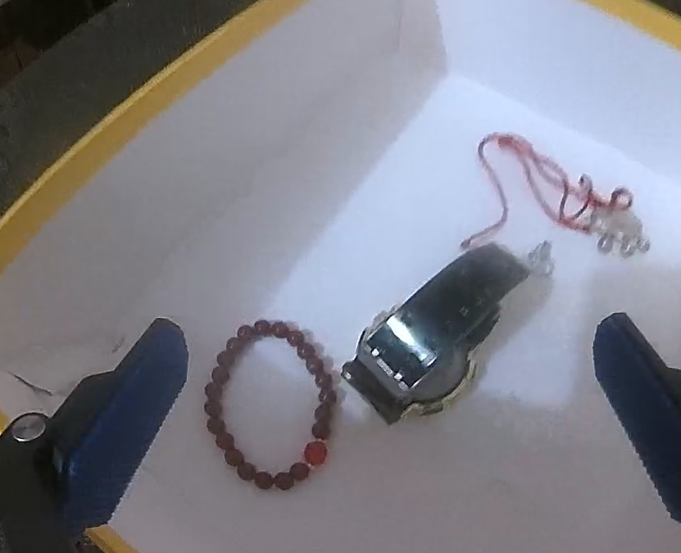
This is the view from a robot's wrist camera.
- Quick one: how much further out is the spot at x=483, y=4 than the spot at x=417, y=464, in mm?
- 55 mm
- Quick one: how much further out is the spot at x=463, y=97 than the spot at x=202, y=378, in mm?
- 87 mm
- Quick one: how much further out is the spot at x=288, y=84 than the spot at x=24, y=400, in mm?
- 73 mm
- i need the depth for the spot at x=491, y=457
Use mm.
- 200 mm
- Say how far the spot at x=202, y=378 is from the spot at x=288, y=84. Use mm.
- 140 mm
